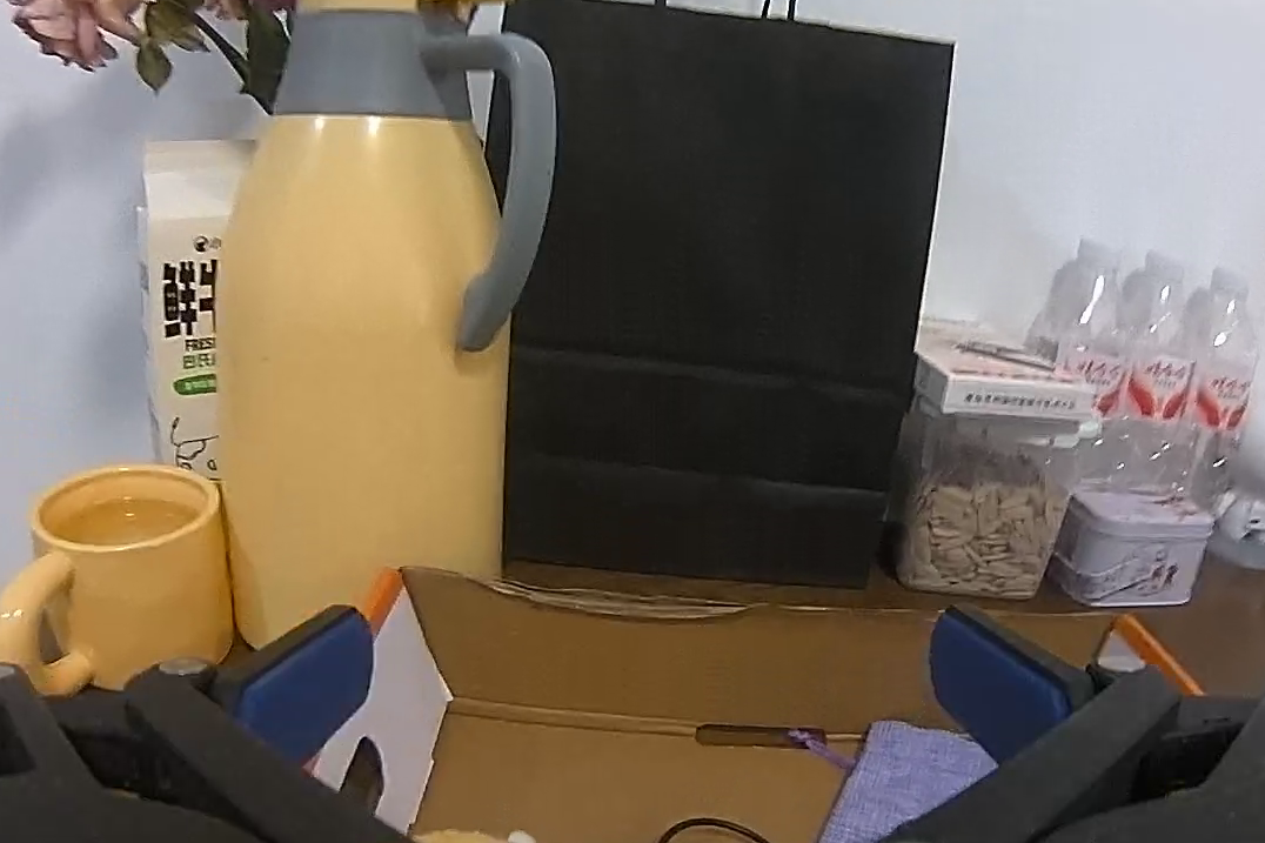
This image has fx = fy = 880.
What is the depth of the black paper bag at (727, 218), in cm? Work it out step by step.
Actual size: about 32.4 cm
Opposite edges: (727, 576), (728, 15)
Size in the image = sqrt((728 - 727)^2 + (576 - 15)^2) = 561 px
Distance = focal length * actual size / size in the image = 880 * 32.4 / 561 = 50.8 cm
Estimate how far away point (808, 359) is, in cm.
48.8
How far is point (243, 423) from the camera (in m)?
0.350
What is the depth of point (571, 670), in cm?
35.8
